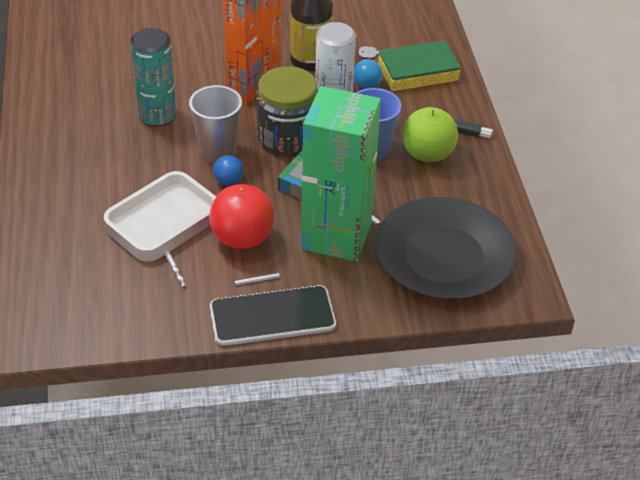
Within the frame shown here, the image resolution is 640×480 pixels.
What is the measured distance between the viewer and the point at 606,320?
8.590 ft

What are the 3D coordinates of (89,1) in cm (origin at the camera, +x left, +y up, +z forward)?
(36.2, 37.5, 187.7)

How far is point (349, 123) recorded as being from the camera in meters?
1.365

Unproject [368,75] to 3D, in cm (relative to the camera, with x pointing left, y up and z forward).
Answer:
(-6.9, 23.5, 171.0)

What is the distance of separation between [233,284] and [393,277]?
0.645 feet

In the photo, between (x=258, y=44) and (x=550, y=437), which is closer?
(x=550, y=437)

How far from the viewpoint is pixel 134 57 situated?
5.234 feet

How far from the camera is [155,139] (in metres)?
1.653

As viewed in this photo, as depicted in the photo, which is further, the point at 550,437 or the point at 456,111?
the point at 456,111

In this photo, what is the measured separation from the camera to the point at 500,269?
1476 millimetres

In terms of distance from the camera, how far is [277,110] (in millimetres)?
1579

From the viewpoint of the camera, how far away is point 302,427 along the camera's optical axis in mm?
1088

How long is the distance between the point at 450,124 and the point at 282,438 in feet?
2.090

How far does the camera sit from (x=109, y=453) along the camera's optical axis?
1.075 m

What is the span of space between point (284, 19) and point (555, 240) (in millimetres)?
1161

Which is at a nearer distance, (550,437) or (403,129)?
(550,437)

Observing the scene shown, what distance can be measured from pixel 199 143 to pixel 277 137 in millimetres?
105
